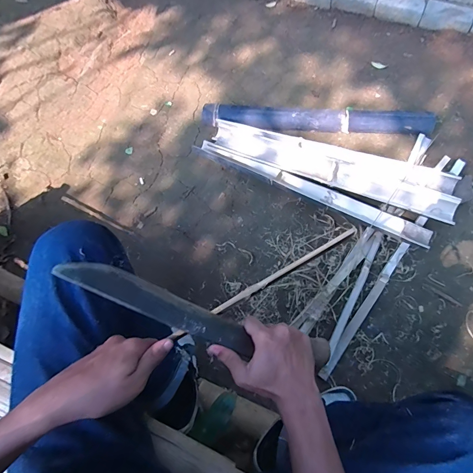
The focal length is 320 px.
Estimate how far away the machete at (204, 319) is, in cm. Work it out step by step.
Edges: (53, 269), (325, 364)
Real size ≈ 34.8 cm
Size in the image = √((325 − 53)² + (364 − 269)²) = 288 px
Distance = focal length × real size ÷ size in the image = 320 × 34.8 ÷ 288 = 38.7 cm
